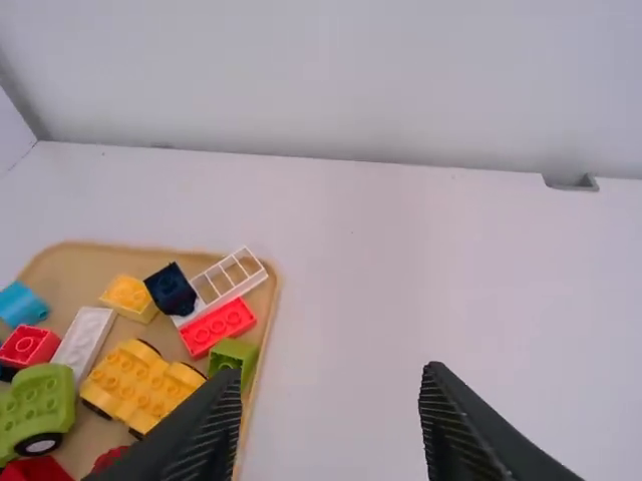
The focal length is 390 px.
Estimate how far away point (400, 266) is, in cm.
41.9
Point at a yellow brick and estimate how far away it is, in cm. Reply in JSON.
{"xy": [129, 294], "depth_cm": 36.8}
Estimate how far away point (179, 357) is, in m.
0.349
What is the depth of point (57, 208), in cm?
47.8
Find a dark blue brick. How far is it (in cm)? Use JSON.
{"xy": [170, 290], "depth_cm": 33.6}
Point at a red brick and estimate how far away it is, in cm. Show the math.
Pixel: (218, 328)
Opposite edges: (186, 345), (250, 310)
Span in the image = sqrt((250 - 186)^2 + (345 - 310)^2) = 73 px
Physical span: about 6.3 cm
Distance from the camera = focal length * physical span / span in the image = 390 * 6.3 / 73 = 33.7 cm
